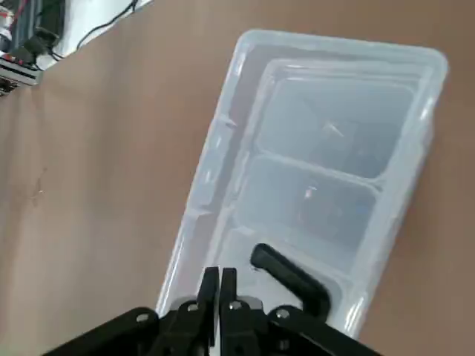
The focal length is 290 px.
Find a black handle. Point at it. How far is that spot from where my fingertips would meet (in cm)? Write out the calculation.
Where the fingertips would meet: at (222, 279), depth: about 15.6 cm
Black handle: at (289, 280), depth: about 15.8 cm
Ahead = object depth - fingertip depth = 15.8 - 15.6 = 0.2 cm
Right of the fingertips: about 3.7 cm
Down from the fingertips: about 0.1 cm
Distance = sqrt(ahead^2 + right^2 + down^2) = sqrt(0.2^2 + 3.7^2 + 0.1^2) = 3.7 cm
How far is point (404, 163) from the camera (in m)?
0.149
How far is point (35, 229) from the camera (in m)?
0.701
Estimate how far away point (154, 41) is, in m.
0.473
